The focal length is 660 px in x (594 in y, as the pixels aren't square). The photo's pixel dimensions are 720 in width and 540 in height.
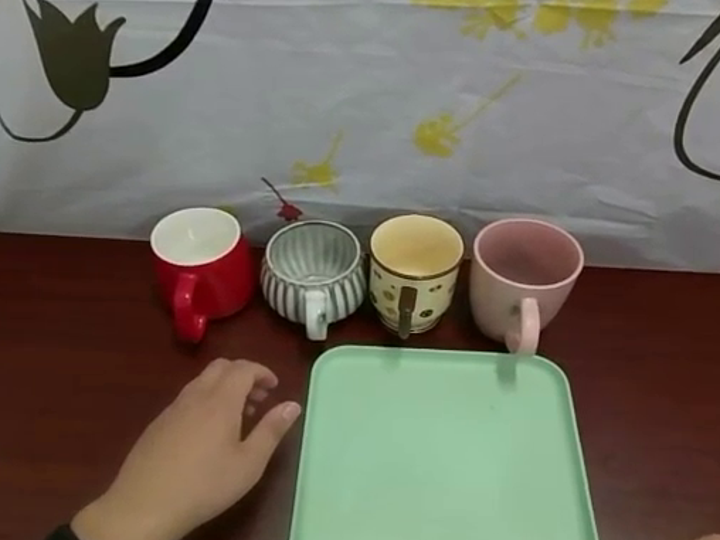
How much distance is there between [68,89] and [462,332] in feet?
1.367

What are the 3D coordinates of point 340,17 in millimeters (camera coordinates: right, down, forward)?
(-14, -199, 474)

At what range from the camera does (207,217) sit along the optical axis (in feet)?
1.946

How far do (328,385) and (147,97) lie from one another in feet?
0.983

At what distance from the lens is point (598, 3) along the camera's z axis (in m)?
0.467

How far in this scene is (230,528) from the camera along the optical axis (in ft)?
1.579

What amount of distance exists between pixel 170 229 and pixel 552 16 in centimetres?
36.6

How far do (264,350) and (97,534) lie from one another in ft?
0.807

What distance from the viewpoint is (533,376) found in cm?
57.6

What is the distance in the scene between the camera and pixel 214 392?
1.435ft

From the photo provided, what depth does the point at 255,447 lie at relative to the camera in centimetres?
43.8

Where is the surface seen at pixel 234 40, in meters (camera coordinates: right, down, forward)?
(-0.091, -0.186, 0.487)

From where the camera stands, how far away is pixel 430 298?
57.8 cm

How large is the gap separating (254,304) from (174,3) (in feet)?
1.015

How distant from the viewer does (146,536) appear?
14.79 inches

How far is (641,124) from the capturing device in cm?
53.8

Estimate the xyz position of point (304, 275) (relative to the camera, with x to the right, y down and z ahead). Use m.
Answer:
(-0.053, 0.006, 0.633)
